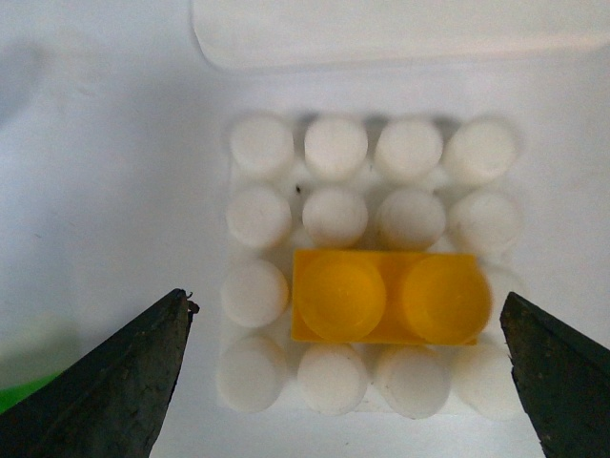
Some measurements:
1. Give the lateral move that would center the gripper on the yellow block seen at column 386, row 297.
1.6 cm right, more or less.
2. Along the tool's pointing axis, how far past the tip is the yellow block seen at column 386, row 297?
1.6 cm.
